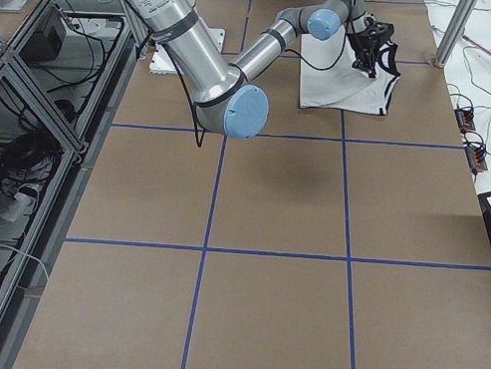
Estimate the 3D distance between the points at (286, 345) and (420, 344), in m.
0.33
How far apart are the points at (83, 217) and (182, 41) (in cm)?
68.7
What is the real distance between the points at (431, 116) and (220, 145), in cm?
74.7
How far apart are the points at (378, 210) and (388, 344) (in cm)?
35.2
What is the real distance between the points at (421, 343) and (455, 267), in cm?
22.6
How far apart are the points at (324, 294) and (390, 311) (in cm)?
17.1
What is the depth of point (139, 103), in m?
1.33
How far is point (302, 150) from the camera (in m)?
1.22
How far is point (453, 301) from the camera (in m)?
0.95
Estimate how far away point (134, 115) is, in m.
1.30
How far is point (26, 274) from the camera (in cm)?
177.7
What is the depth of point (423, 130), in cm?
126.6
